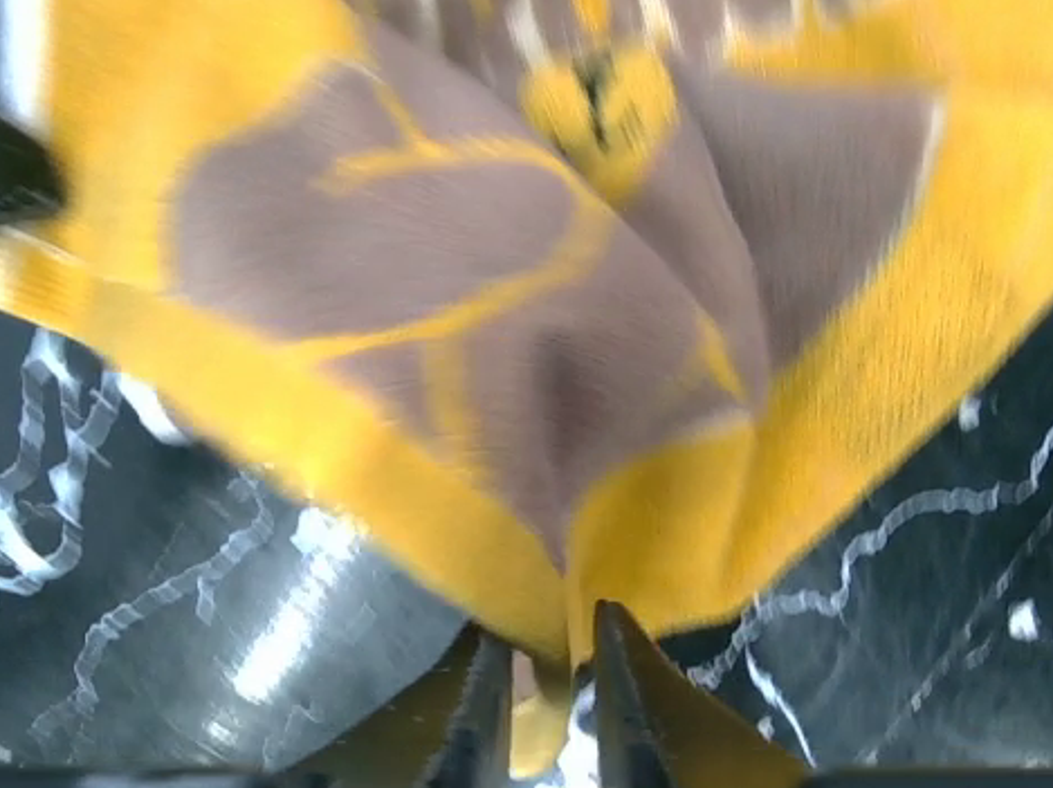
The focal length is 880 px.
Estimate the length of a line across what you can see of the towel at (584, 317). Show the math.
True span ~ 20.4 cm
Opposite edges: (23, 317), (1036, 317)
Span in the image = 1036 - 23 = 1013 px
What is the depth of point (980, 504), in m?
0.20
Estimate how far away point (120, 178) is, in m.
0.17
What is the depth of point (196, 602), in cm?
22.2
